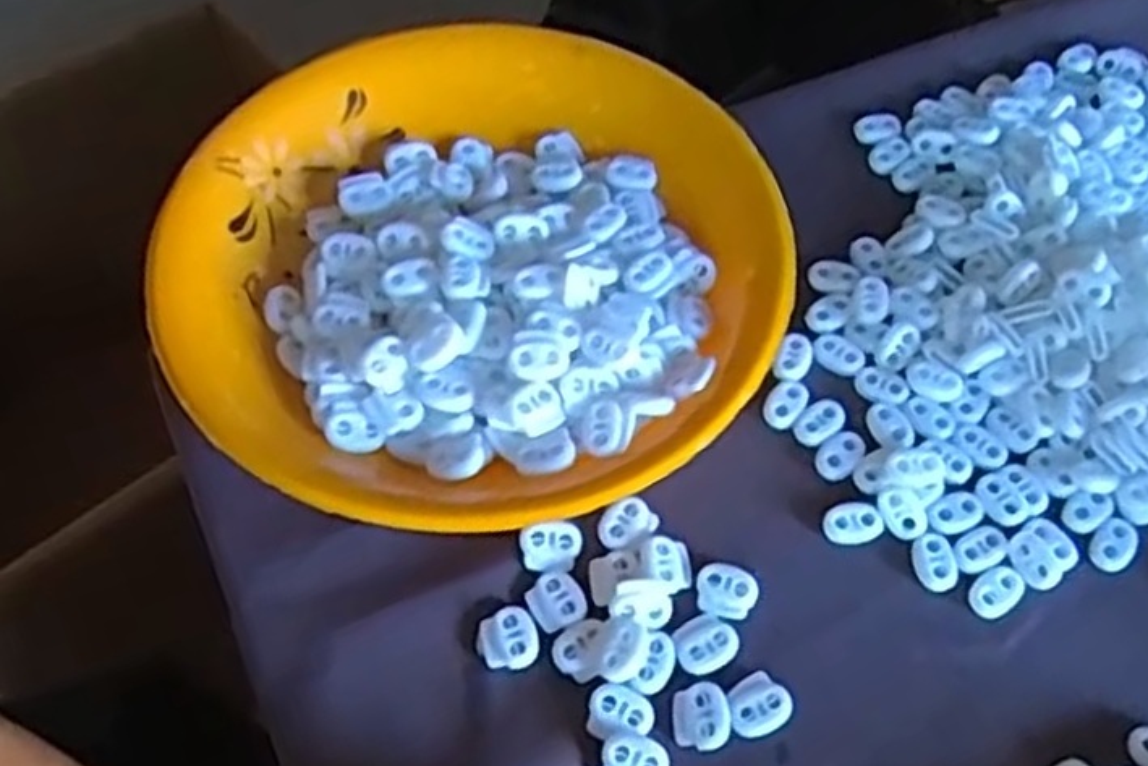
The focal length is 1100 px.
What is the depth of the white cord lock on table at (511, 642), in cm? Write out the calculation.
Edges: (508, 605), (508, 670)
Actual span ≈ 2.3 cm
Span in pixels = 670 − 605 = 65 px
Depth = focal length × actual span / span in pixels = 1100 × 2.3 / 65 = 38.9 cm
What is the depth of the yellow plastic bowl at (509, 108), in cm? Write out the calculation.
Edges: (145, 279), (796, 279)
Actual span ≈ 26.4 cm
Span in pixels = 796 − 145 = 651 px
Depth = focal length × actual span / span in pixels = 1100 × 26.4 / 651 = 44.6 cm
